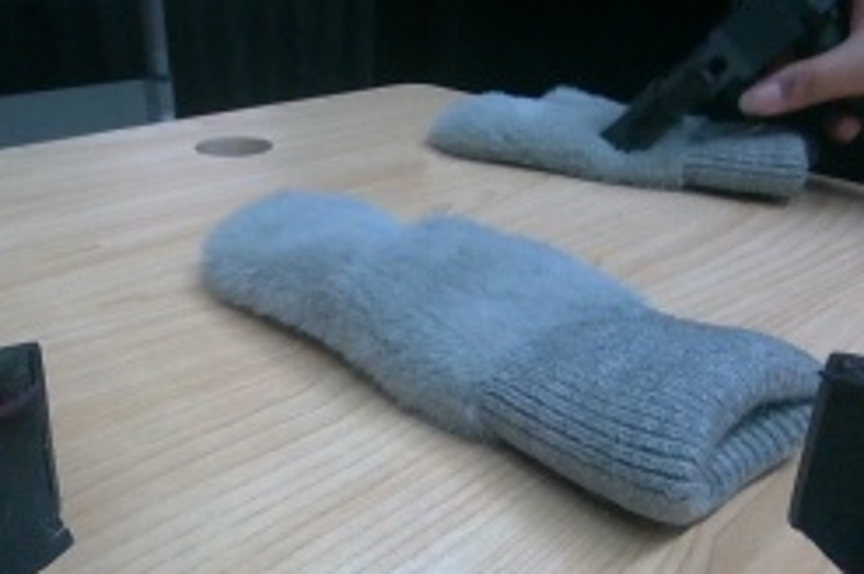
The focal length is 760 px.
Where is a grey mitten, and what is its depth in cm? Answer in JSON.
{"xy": [655, 404], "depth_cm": 18.0}
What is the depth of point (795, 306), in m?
0.303
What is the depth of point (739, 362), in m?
0.187
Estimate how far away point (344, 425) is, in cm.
22.9
